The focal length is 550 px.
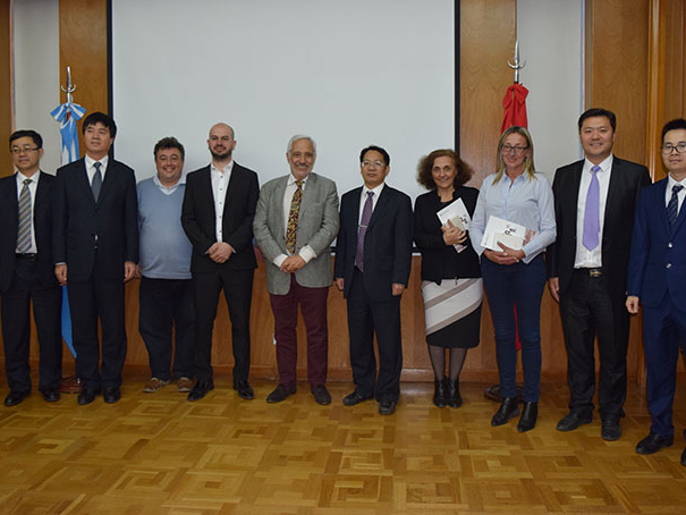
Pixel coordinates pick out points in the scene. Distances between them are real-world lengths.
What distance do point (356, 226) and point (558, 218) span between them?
119 cm

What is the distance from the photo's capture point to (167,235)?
3.77m

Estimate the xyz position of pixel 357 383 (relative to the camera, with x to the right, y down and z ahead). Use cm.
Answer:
(10, 82, 358)

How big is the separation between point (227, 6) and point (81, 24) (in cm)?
116

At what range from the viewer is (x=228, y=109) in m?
4.22

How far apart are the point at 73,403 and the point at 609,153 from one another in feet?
11.6

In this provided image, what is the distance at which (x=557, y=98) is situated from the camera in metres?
4.07

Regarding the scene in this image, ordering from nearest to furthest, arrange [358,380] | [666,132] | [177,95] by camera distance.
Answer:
1. [666,132]
2. [358,380]
3. [177,95]

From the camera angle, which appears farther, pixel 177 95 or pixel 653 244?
pixel 177 95

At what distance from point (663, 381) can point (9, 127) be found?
492cm

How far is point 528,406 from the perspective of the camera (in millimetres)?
3087

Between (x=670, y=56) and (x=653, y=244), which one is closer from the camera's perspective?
(x=653, y=244)

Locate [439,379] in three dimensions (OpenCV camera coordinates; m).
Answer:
(0.62, 0.78, 3.55)

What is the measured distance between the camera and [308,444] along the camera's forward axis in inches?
114

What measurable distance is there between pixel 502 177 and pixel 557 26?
1708 mm

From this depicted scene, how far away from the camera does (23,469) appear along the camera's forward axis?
8.60 feet

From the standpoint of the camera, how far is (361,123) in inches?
163

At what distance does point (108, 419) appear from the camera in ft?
10.8

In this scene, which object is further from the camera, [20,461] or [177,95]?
[177,95]

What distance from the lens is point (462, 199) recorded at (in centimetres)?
339

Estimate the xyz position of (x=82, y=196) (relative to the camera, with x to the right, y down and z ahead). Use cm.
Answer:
(-165, -38, 354)

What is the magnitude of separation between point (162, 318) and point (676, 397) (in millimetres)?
3554

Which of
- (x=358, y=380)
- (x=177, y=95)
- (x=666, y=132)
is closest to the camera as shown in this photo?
(x=666, y=132)
